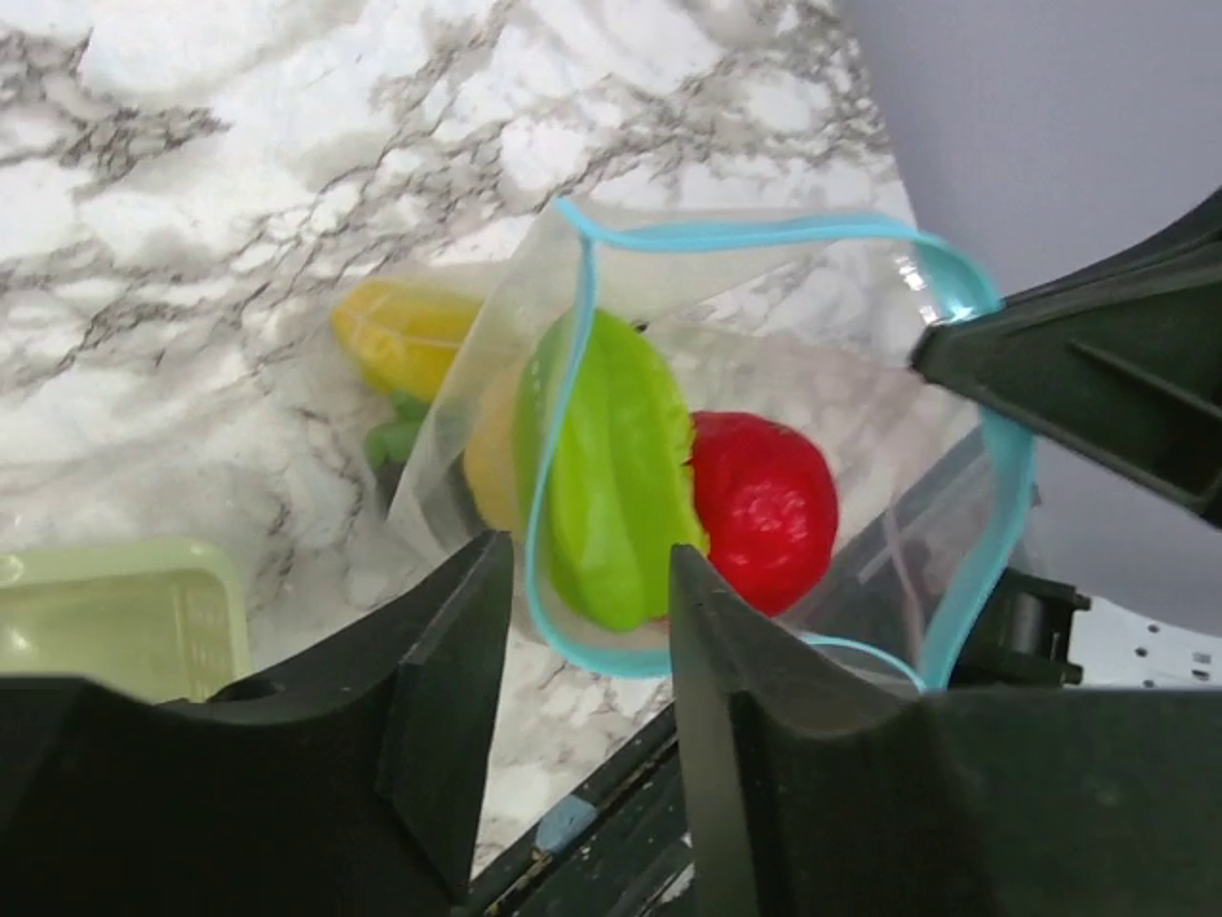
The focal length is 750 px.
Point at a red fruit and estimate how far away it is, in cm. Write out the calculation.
Location: (766, 488)
Endpoints: (754, 415), (780, 612)
Size in pixels = √((780 - 754)² + (612 - 415)²) = 199 px
Actual size ≈ 6.6 cm
Distance from the camera = focal length · actual size / size in pixels = 750 · 6.6 / 199 = 24.9 cm
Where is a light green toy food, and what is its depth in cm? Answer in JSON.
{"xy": [617, 511], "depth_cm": 21.0}
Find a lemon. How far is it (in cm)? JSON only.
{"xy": [401, 329], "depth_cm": 30.3}
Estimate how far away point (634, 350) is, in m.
0.23
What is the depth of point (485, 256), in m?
0.41
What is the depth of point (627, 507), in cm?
21.1
